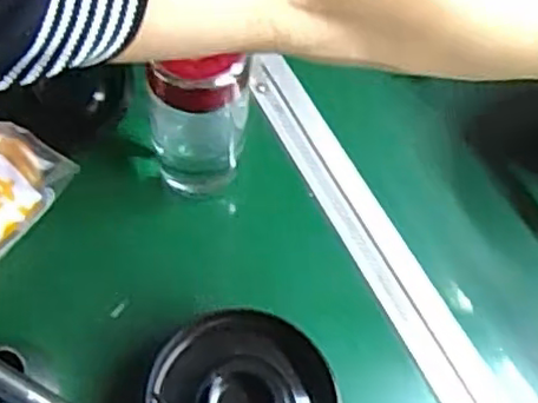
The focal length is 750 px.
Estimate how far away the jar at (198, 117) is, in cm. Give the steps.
Edges: (198, 59), (198, 195)
Real span ≈ 9.5 cm
Span in the image = 195 - 59 = 136 px
Distance from the camera = focal length * real span / span in the image = 750 * 9.5 / 136 = 52.4 cm
